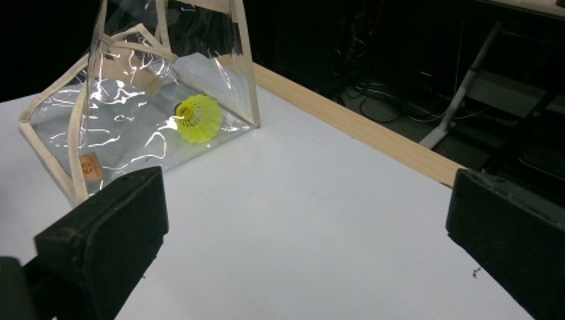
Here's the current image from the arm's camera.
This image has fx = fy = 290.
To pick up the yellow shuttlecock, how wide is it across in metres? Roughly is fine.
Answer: 0.07m
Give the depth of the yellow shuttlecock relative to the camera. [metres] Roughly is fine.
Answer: 0.40m
